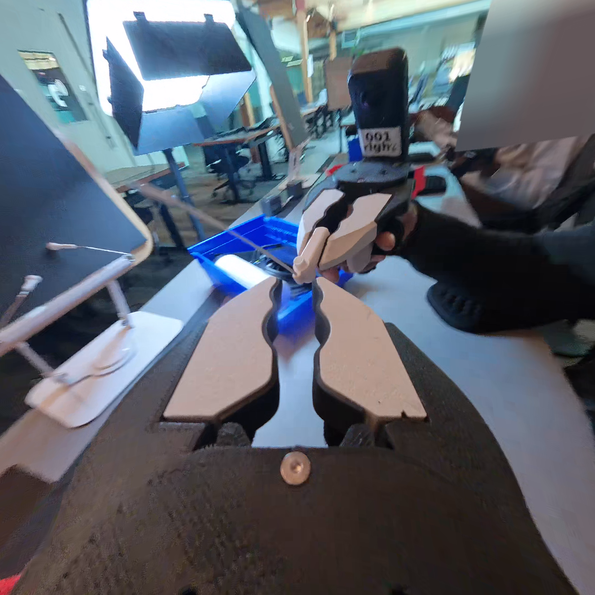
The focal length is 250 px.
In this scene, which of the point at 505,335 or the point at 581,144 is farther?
the point at 581,144

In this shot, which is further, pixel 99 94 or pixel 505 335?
pixel 99 94

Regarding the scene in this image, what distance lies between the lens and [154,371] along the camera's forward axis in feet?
0.244

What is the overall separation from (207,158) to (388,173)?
383.8 centimetres

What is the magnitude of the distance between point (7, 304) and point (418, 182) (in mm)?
976

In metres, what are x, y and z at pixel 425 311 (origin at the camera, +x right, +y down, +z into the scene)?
(0.228, 0.026, 0.445)

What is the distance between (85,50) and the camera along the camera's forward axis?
387.9cm

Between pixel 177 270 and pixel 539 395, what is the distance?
7.740 ft

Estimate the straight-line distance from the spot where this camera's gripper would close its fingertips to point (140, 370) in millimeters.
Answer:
418

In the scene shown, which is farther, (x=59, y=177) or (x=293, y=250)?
(x=293, y=250)

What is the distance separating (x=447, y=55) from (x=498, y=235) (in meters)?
6.283

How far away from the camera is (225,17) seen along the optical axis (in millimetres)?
396

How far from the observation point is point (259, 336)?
88mm

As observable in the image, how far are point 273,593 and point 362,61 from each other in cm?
28.3

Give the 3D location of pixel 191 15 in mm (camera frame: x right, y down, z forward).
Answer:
(-156, -413, 366)

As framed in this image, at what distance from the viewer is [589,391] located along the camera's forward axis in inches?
11.61

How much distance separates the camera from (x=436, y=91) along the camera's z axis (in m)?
4.077

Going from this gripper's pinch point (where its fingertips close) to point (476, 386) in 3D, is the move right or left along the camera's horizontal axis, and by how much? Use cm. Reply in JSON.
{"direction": "right", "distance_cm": 23.6}

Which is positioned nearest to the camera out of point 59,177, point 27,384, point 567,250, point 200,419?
point 200,419

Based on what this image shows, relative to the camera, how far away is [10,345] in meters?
0.296

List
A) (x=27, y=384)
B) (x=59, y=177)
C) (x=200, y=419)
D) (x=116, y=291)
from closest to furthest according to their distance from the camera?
(x=200, y=419), (x=59, y=177), (x=116, y=291), (x=27, y=384)

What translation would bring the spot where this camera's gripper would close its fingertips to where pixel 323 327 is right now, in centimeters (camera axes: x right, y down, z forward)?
(1.0, 2.1, -4.9)

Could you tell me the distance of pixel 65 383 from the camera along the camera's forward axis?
422mm

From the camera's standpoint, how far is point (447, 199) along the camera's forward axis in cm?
80.9

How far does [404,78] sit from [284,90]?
107.4 cm

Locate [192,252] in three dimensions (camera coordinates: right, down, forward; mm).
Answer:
(-236, -101, 562)

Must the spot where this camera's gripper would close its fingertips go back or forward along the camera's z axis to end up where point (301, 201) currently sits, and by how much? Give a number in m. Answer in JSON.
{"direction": "forward", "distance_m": 0.850}
